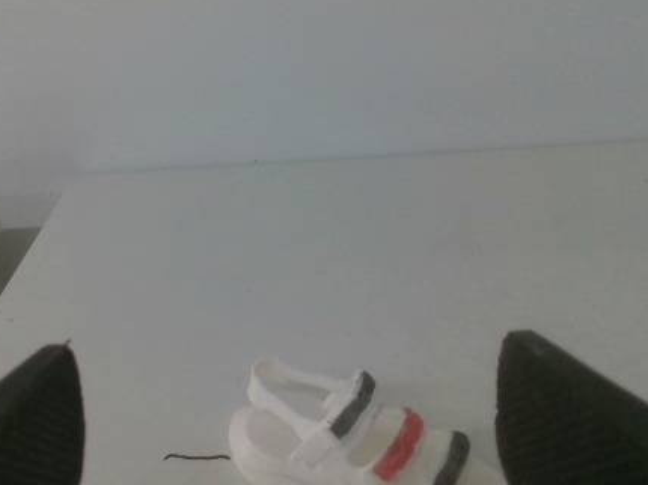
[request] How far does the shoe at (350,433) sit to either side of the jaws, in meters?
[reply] Around 0.030 meters to the right.
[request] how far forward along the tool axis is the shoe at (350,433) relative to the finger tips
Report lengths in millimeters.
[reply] 133 millimeters from the fingertips.
